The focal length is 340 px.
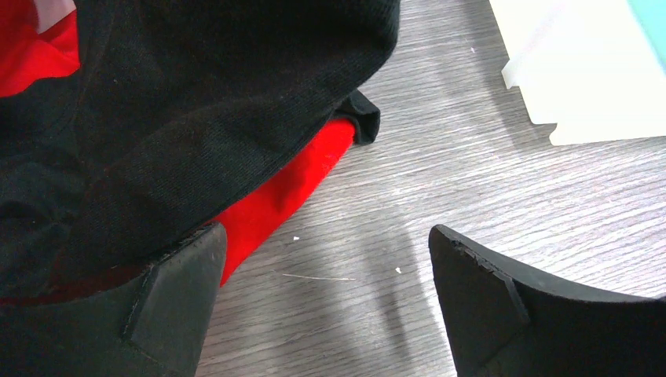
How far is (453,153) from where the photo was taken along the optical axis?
0.20 metres

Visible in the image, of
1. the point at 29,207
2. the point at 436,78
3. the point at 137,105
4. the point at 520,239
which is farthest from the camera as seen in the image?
the point at 436,78

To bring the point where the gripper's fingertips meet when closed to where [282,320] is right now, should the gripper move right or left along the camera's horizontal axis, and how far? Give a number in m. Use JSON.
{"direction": "left", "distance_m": 0.022}

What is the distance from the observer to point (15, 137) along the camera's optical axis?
0.497 feet

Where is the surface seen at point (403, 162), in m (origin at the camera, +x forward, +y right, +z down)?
(0.197, 0.041, -0.016)

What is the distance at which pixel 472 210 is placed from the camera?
18.7cm

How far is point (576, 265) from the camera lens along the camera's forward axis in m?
0.18

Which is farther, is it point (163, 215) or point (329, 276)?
point (329, 276)

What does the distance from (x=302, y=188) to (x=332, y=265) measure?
4.3cm

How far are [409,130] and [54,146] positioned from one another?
18.1 centimetres

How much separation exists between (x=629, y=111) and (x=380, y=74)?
0.435 ft

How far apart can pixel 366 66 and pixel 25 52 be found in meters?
0.21

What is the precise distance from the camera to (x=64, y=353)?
6.0 cm

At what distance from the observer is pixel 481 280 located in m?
0.10

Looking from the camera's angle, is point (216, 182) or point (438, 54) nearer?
point (216, 182)

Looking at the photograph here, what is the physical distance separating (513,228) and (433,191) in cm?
4.7

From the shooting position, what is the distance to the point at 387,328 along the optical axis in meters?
0.17

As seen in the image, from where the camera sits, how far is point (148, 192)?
0.09 m

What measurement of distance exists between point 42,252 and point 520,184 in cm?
23.3

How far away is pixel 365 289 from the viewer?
6.78 inches

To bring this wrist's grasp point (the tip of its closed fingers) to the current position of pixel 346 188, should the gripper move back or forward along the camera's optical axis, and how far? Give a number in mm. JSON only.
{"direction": "forward", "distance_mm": 42}

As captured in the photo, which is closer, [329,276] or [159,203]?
[159,203]

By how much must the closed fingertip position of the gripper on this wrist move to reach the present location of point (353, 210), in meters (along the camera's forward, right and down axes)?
(0.037, 0.014, -0.007)

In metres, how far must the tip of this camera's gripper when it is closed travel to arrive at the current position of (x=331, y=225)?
0.03

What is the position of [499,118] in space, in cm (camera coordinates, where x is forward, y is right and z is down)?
(20.8, 10.3, -4.4)

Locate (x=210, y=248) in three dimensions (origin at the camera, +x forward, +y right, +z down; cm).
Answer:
(12.8, -4.6, 2.2)

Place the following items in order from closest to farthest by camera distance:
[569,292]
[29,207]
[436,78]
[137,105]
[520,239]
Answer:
[569,292], [137,105], [29,207], [520,239], [436,78]
